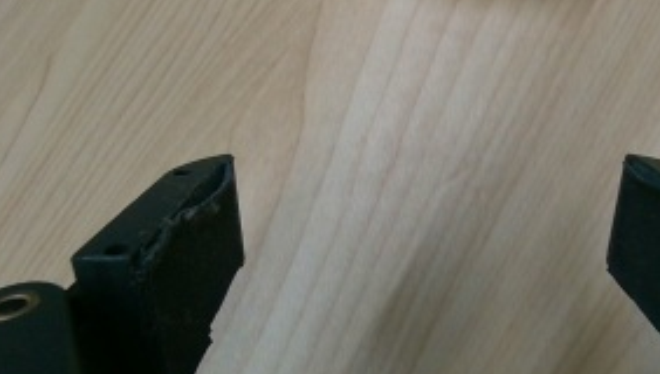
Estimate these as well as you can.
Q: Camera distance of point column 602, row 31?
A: 130 mm
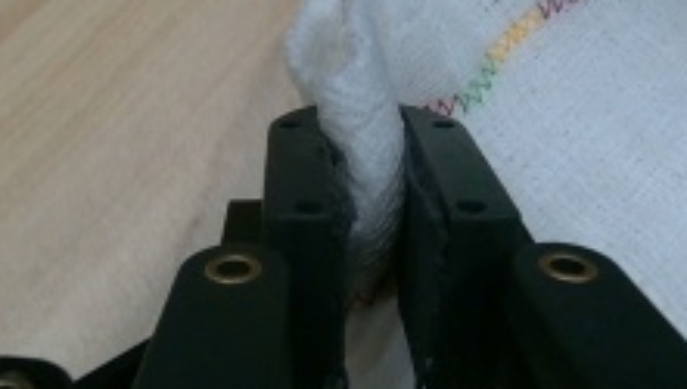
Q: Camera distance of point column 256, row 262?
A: 73 mm
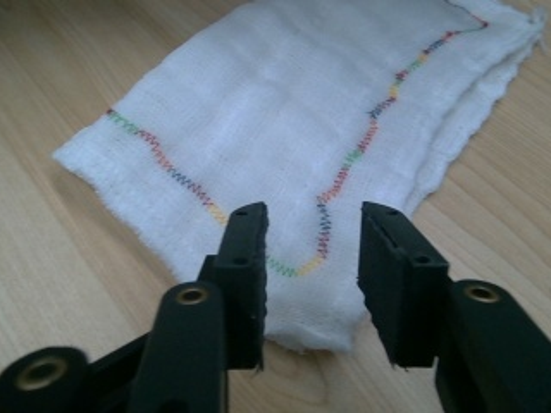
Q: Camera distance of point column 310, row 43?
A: 212 mm
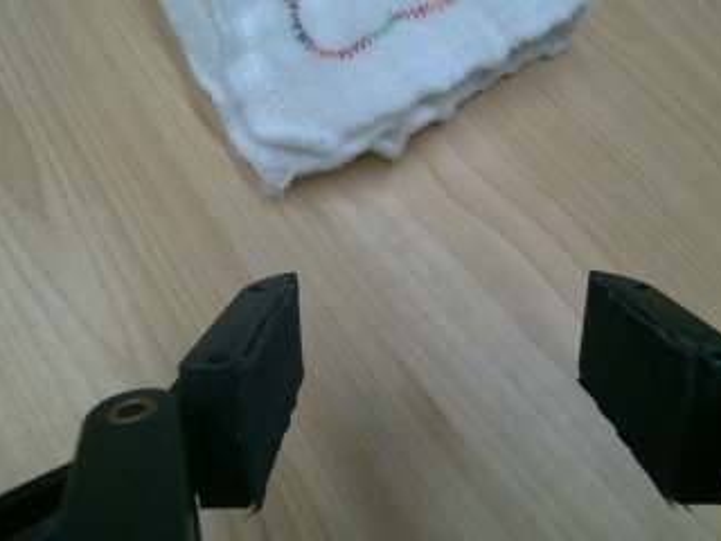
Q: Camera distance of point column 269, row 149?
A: 153 mm
